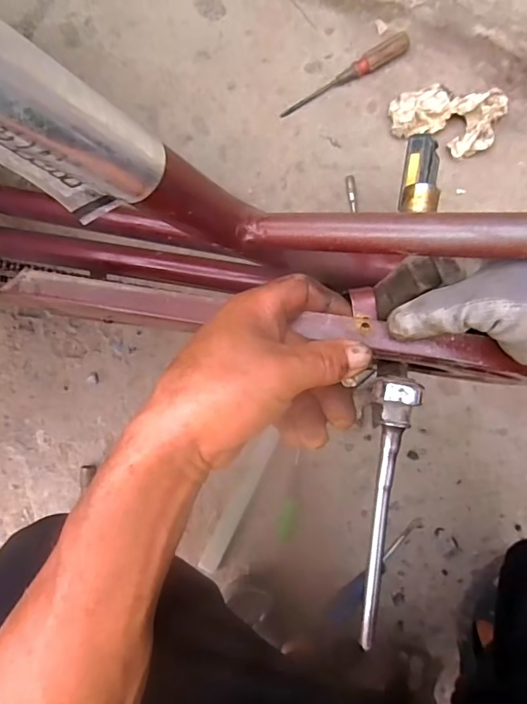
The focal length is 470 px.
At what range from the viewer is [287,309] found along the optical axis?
278 mm

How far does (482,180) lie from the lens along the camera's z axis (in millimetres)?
673

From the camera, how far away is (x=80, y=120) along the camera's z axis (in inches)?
6.82

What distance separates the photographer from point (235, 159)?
28.27 inches

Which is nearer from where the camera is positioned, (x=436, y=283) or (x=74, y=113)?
(x=74, y=113)

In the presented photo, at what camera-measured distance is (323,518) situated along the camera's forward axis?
67.7 cm

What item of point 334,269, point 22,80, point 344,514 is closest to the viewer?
point 22,80

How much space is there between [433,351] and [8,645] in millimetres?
289

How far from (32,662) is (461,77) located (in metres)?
0.819

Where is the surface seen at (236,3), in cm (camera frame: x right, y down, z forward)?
(-4.2, -54.1, 73.2)

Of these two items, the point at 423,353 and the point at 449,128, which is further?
the point at 449,128

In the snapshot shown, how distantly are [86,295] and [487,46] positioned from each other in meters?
0.693

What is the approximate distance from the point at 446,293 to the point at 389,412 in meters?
0.077

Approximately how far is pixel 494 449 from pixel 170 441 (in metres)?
0.570

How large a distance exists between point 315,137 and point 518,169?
29.4 cm

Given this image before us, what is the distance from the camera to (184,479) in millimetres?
252

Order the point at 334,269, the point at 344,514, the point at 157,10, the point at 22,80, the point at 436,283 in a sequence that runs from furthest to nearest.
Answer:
the point at 157,10
the point at 344,514
the point at 334,269
the point at 436,283
the point at 22,80

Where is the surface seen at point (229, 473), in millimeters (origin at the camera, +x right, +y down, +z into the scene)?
(-51, 181, 704)

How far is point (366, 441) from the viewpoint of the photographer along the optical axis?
67.1 centimetres

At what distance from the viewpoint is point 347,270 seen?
33.1 centimetres

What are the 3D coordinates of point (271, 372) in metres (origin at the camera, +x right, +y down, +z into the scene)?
(0.004, 0.010, 0.235)

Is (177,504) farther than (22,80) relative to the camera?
Yes

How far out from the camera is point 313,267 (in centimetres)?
32.6
